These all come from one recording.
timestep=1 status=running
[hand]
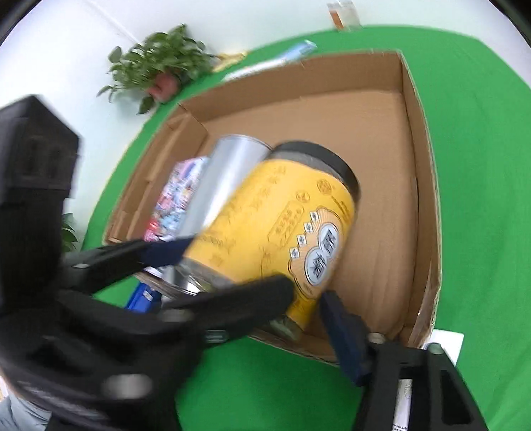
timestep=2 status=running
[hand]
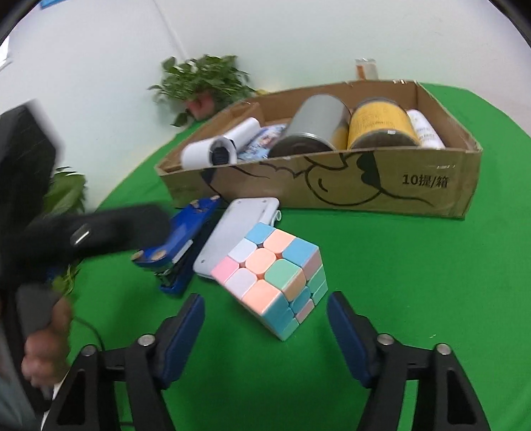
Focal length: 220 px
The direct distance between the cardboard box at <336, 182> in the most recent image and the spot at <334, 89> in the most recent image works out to 14.3in.
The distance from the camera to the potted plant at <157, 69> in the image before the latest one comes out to 26.2in.
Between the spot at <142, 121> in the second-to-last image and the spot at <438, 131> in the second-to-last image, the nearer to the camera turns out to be the spot at <438, 131> in the second-to-last image.
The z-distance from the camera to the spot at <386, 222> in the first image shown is 7.7in.
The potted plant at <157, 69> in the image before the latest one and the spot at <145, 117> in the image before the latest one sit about 13.5in from each other.
